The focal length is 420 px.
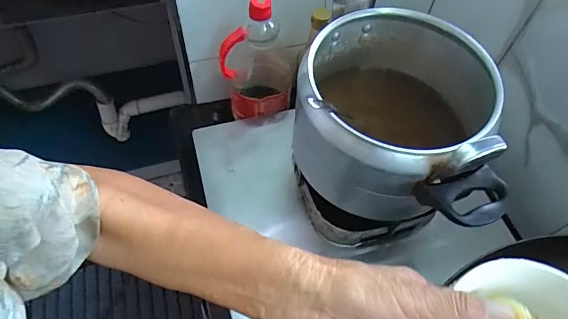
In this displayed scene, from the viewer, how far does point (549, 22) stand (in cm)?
56.9

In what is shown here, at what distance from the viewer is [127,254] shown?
1.097 feet

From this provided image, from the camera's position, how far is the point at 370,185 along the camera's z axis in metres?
0.49

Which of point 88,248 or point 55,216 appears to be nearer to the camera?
point 55,216

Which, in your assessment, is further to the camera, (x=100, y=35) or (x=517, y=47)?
(x=100, y=35)

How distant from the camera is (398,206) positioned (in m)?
0.52

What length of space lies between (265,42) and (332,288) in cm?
46.9

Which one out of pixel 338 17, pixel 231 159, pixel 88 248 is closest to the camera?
pixel 88 248

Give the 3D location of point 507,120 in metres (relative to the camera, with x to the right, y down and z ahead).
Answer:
(0.374, -0.066, 0.688)

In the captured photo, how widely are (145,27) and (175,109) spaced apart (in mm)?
389

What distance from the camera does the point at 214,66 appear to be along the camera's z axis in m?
0.77

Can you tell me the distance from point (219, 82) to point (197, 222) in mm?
530

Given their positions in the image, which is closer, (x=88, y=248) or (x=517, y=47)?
(x=88, y=248)

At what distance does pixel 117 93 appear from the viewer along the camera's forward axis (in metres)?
1.83

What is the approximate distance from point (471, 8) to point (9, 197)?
0.79 meters

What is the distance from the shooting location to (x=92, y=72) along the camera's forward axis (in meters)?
1.66

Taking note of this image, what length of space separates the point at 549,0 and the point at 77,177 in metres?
0.63

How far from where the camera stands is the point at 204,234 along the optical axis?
0.31m

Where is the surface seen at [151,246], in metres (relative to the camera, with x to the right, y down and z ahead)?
(-0.098, 0.064, 0.318)

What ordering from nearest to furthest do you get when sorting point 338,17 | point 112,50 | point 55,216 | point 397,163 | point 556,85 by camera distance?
point 55,216, point 397,163, point 338,17, point 556,85, point 112,50

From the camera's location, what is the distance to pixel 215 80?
803 mm

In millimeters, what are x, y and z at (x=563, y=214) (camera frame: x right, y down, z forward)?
(417, 81, 624)

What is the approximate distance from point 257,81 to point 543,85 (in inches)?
18.85
